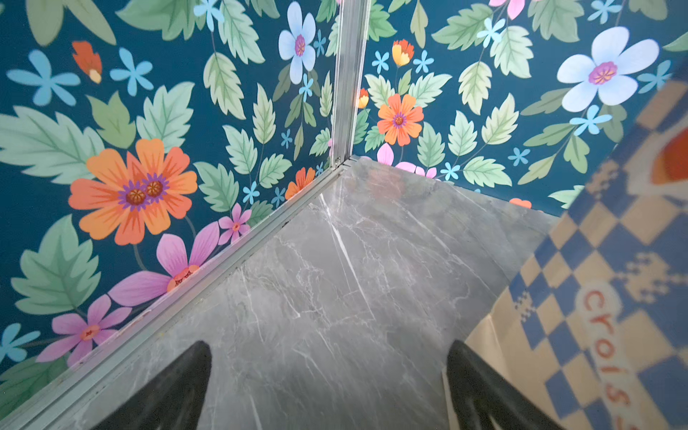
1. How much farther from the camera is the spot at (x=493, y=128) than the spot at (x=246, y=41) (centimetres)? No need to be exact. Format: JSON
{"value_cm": 13}
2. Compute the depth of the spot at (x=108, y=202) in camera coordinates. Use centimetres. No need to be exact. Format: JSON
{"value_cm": 20}
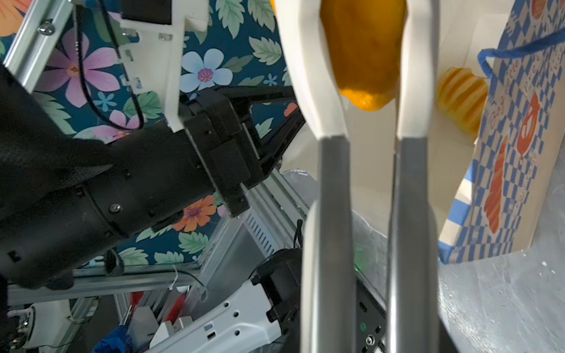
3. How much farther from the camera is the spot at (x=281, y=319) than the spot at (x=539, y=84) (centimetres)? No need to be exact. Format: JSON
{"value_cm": 21}
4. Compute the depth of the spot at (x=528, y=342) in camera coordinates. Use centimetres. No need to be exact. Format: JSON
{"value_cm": 34}
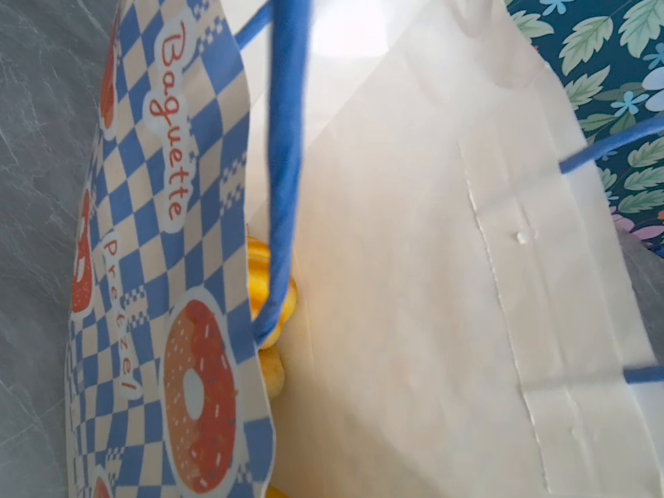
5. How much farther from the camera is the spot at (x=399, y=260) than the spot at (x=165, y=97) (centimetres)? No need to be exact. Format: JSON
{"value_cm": 15}
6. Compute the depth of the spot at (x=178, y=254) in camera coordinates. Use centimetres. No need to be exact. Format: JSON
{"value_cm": 10}
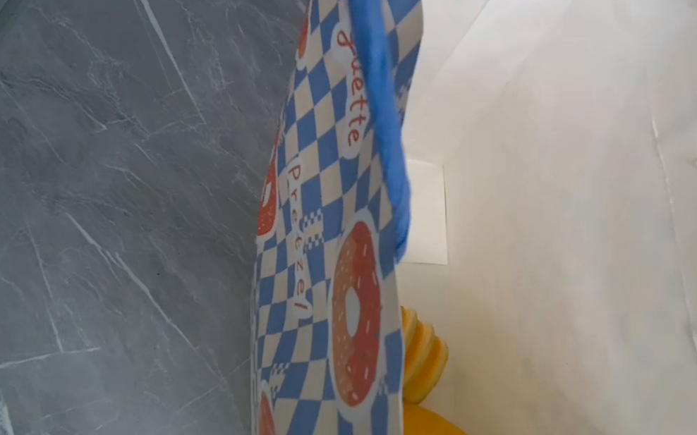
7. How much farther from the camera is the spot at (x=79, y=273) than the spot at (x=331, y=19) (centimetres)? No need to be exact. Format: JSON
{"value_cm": 20}
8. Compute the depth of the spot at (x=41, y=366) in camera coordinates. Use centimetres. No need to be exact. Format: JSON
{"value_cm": 32}
